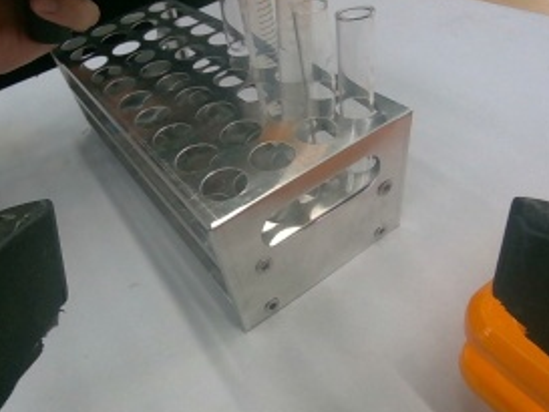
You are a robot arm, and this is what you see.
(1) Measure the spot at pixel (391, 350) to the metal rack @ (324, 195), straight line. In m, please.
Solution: 0.073
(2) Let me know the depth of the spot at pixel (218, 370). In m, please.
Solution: 0.195
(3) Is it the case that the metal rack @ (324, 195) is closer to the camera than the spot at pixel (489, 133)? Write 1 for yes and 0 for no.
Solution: 1
